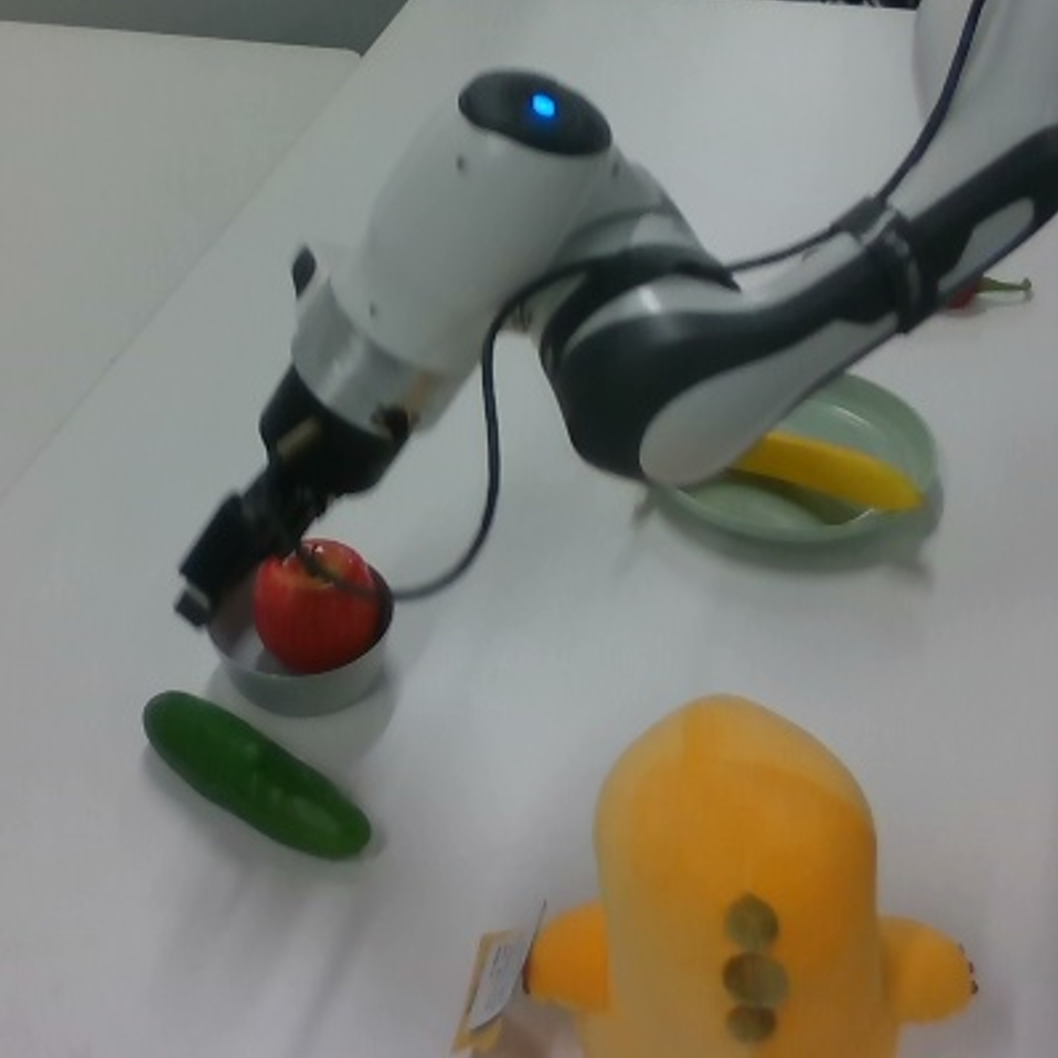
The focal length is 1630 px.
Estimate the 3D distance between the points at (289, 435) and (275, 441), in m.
0.011
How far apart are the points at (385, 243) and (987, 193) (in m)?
0.266
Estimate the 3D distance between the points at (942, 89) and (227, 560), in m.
0.409
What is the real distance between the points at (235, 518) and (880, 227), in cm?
33.7
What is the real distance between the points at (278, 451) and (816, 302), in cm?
27.6
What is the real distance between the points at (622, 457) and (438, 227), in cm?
13.3
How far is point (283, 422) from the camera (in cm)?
82.7
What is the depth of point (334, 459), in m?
0.820
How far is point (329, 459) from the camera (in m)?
0.820
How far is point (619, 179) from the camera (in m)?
0.755
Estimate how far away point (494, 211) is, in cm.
71.8
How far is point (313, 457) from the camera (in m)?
0.822
